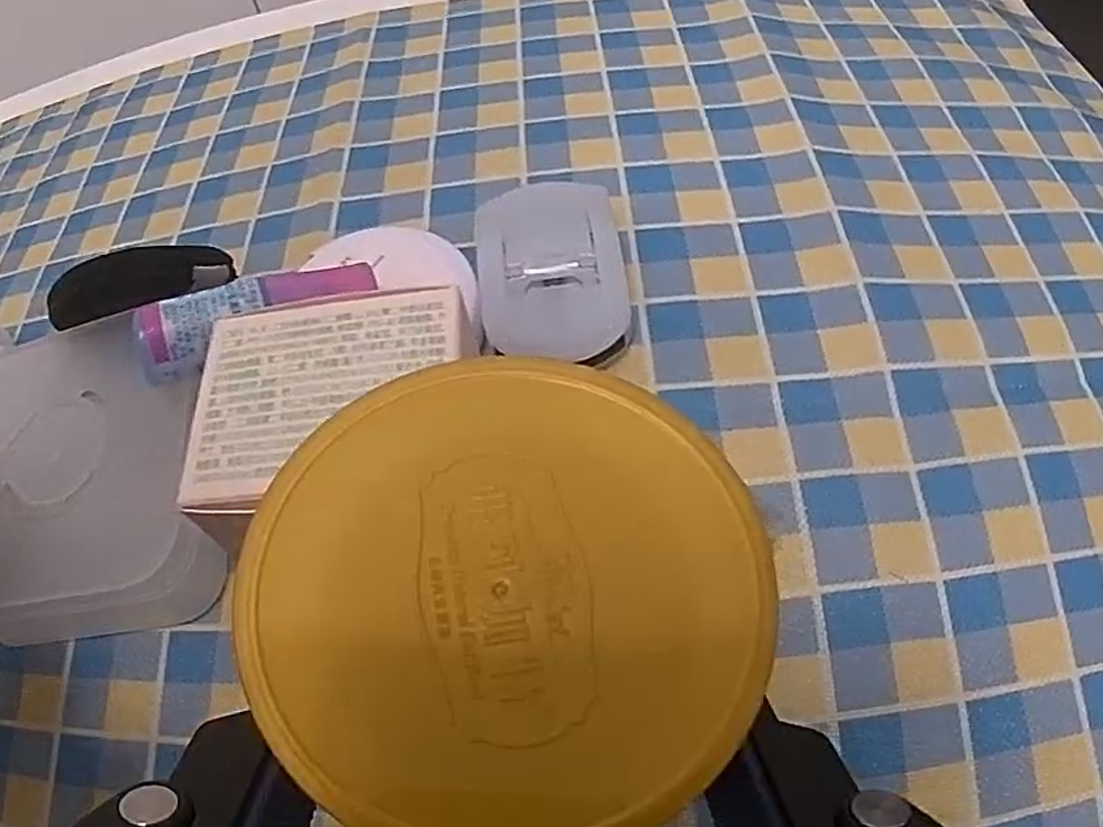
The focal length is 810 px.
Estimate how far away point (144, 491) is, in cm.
17.9
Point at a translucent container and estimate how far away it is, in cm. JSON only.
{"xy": [62, 438], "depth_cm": 19.1}
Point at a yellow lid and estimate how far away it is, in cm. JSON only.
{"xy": [505, 591], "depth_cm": 8.3}
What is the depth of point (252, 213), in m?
0.256
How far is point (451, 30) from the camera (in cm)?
29.7
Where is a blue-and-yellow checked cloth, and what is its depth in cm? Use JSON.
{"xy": [999, 403], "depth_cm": 17.9}
